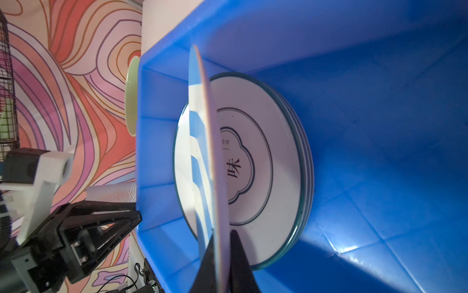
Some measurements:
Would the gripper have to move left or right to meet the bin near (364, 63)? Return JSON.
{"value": "right"}

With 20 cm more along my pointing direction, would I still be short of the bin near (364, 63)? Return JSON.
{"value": false}

